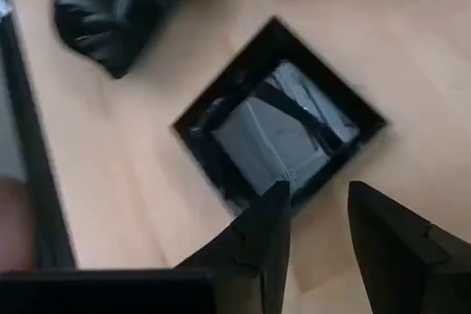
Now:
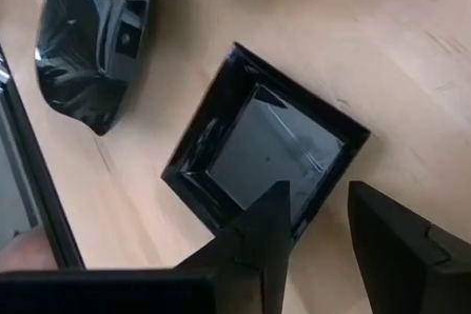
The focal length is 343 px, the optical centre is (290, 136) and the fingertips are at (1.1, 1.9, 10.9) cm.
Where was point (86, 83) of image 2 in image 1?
[107, 27]
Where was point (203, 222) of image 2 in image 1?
[203, 178]
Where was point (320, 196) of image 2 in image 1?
[324, 175]
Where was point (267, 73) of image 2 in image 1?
[296, 50]
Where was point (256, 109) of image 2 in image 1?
[276, 82]
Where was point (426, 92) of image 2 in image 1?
[439, 90]
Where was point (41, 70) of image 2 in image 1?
[60, 6]
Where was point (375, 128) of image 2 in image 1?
[390, 117]
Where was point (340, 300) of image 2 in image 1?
[331, 270]
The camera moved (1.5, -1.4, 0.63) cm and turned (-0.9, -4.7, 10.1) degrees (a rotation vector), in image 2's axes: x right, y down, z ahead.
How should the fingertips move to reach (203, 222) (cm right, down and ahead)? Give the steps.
In image 1: (203, 178)
Lens distortion: small
With the camera's turn undone = (203, 178) rotated by (0.9, 4.7, -10.1) degrees = (240, 184)
Parallax in y = 184 - 222 = -38 px
Pixels from centre = 184 - 136 = 48 px
Depth = (focal length * move down - pixels from centre * move ahead) / parallax = (343 * (-1.4) - 48 * 0.63) / (-38) = (-480.2 - 30.24) / (-38) = -510.44 / (-38) = 13.4 cm
Right of the camera = (x - centre x) * depth / focal length = (203 - 290) * 13.4 / 343 = -3.4 cm
Down from the camera = (y - centre y) * depth / focal length = (222 - 136) * 13.4 / 343 = 3.4 cm
Offset = (right, down, depth) - fingertips = (-3.4, 3.4, 13.4) - (1.1, 1.9, 10.9) = (-4.5, 1.5, 2.5) cm
Would closing now pinch that exact spot? no
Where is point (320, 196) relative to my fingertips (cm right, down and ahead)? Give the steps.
In image 1: (324, 175)
Lens distortion: small
With the camera's turn undone = (324, 175) rotated by (0.9, 4.7, -10.1) degrees = (358, 161)
Parallax in x = 358 - 320 = 38 px
Pixels from centre = 358 - 290 = 68 px
Depth = (focal length * move right - pixels from centre * move ahead) / parallax = (343 * 1.5 - 68 * 0.63) / 38 = (514.5 - 42.84) / 38 = 471.66 / 38 = 12.4 cm
Right of the camera = (x - centre x) * depth / focal length = (320 - 290) * 12.4 / 343 = 1.1 cm
Down from the camera = (y - centre y) * depth / focal length = (196 - 136) * 12.4 / 343 = 2.2 cm
Offset = (right, down, depth) - fingertips = (1.1, 2.2, 12.4) - (1.1, 1.9, 10.9) = (0.0, 0.3, 1.5) cm
Would closing now pinch that exact spot? maybe
